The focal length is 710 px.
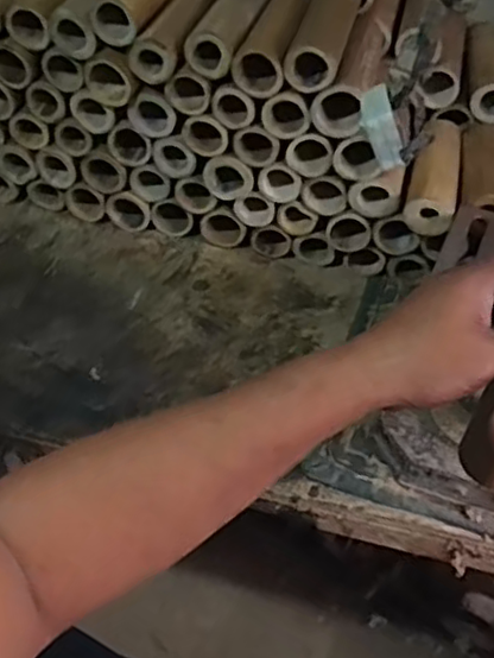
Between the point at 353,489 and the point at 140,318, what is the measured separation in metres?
0.31

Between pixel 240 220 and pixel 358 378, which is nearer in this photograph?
pixel 358 378

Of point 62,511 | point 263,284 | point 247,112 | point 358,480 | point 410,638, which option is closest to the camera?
point 62,511

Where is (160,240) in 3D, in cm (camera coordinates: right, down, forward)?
(-11.1, -11.4, 90.9)

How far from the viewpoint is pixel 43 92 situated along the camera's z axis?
817mm

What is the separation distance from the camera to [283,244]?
2.920 ft

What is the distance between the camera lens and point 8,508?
1.213 feet

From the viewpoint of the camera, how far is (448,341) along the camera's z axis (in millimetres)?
398

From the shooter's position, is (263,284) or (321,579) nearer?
(263,284)

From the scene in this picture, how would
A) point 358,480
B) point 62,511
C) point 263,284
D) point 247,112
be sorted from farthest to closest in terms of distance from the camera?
point 263,284 → point 247,112 → point 358,480 → point 62,511

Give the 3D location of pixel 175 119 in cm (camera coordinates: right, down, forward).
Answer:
(-8.1, -23.5, 78.8)

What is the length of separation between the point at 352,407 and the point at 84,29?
1.756 feet

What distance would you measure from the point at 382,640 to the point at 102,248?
2.369ft

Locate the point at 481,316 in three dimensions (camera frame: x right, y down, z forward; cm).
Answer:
(13.5, -0.7, 41.4)

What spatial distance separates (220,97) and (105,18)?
0.14m

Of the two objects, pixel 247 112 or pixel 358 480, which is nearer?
pixel 358 480

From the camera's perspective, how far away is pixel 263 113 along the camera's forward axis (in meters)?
0.75

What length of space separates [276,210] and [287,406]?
48.6 cm

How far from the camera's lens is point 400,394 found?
1.333ft

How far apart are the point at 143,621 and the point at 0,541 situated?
833 millimetres

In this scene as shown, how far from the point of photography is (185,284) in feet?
2.81

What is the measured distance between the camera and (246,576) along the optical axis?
115.8 cm

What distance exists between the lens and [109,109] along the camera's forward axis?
0.80 meters
